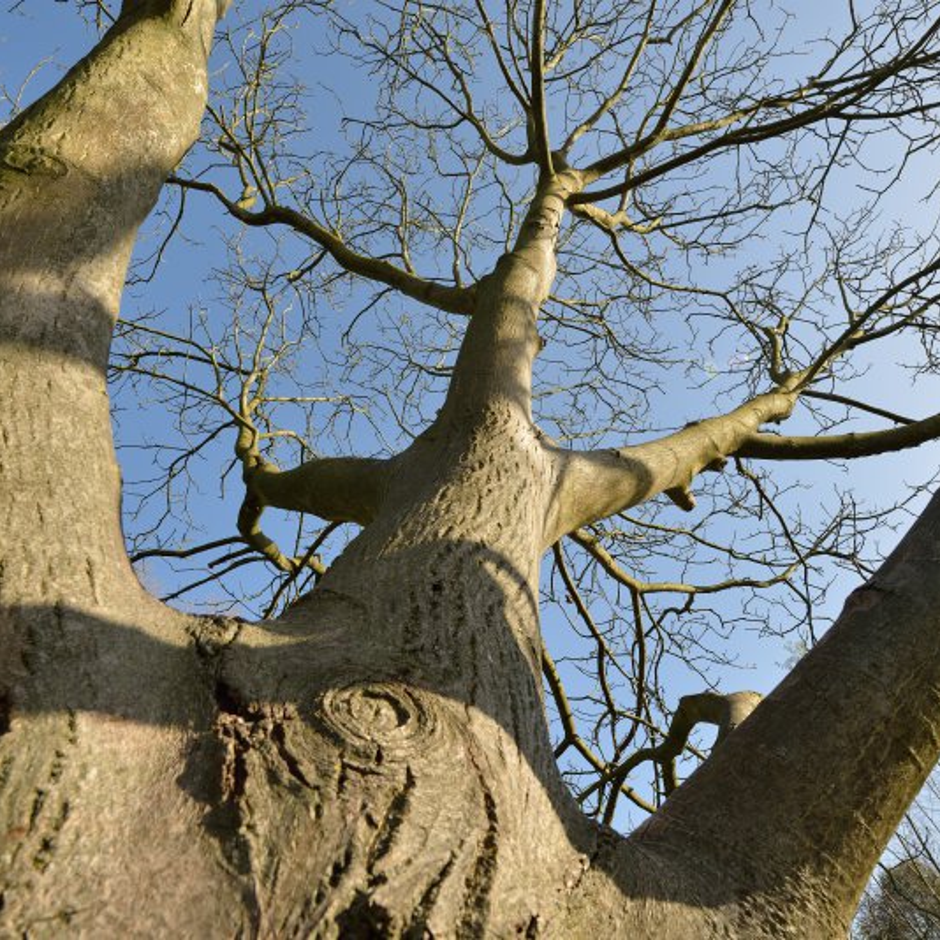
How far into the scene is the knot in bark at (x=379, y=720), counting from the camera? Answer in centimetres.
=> 124
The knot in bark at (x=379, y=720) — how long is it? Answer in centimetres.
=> 15
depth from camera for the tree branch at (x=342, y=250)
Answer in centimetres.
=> 322
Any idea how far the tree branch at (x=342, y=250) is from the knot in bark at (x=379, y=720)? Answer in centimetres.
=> 226
